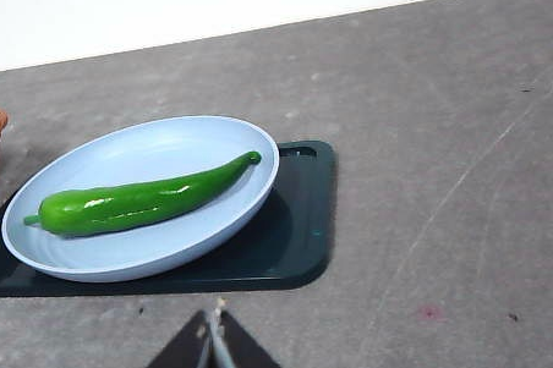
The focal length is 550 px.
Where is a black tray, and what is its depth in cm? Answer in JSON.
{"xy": [279, 251], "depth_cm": 33.6}
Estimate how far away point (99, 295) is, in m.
0.347
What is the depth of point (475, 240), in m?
0.310
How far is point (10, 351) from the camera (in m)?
0.322
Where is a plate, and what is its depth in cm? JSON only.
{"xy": [170, 147], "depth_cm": 45.4}
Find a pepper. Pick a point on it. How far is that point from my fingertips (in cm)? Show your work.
Where the fingertips would meet: at (211, 324), depth: about 13.4 cm
Pepper: at (97, 210), depth: about 37.2 cm
Forward = object depth - fingertip depth = 37.2 - 13.4 = 23.8 cm
Right of the fingertips: about -7.7 cm
Down from the fingertips: about -3.1 cm
Straight-line distance = sqrt(forward^2 + right^2 + down^2) = sqrt(23.8^2 + (-7.7)^2 + (-3.1)^2) = 25.2 cm
